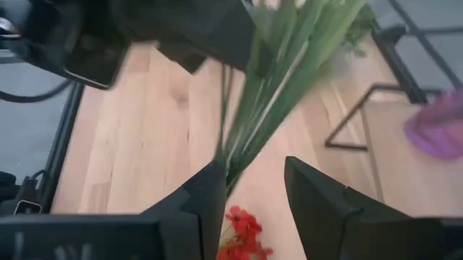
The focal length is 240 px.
camera-to-pink vase distance:
0.273 m.
the pink vase L/R of the gripper:
Right.
